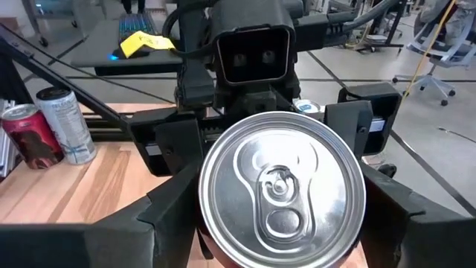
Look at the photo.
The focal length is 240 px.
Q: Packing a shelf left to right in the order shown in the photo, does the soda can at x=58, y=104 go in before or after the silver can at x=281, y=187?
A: before
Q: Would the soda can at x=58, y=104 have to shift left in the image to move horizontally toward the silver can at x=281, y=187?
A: no
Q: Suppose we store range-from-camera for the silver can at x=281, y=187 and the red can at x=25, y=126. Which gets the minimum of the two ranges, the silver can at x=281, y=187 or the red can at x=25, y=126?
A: the silver can
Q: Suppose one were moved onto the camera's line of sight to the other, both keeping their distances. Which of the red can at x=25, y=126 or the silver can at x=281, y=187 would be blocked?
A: the red can
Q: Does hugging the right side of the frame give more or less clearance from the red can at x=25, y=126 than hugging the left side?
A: more
